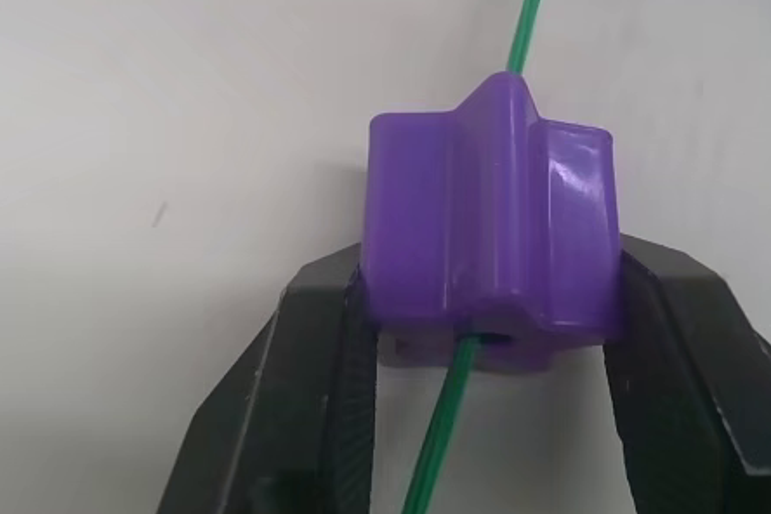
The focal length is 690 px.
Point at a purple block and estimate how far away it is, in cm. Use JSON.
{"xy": [488, 212], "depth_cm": 7.9}
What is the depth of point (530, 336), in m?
0.083
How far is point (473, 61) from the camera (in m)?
0.117
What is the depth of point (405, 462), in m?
0.088
